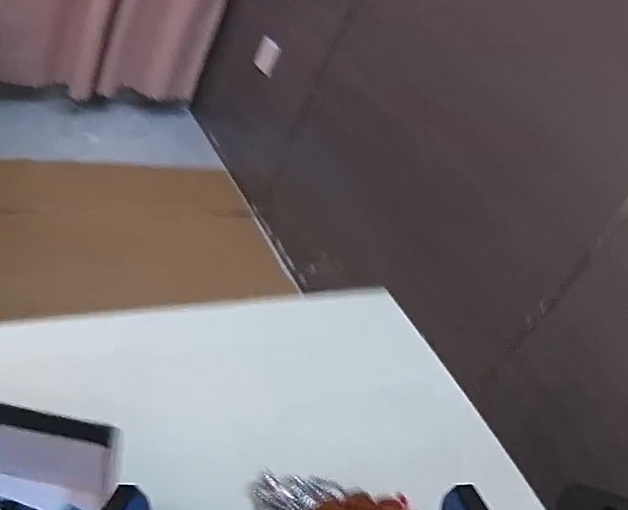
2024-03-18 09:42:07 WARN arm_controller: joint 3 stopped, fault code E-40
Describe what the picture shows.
A tilted view over a white tabletop with a few partly visible items at its near edge, beside a dark wall, with a brown sheet on the floor and a pink curtain beyond.
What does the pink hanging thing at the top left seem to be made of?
Fabric
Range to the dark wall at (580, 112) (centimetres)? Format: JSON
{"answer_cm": 64.2}
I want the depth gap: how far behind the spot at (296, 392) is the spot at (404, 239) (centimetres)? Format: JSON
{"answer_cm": 59.8}
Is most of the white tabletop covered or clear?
Most of the visible tabletop is clear.
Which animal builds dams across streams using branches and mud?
The beaver
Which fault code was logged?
E-40
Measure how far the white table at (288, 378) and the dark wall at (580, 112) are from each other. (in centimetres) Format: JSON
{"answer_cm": 58.4}
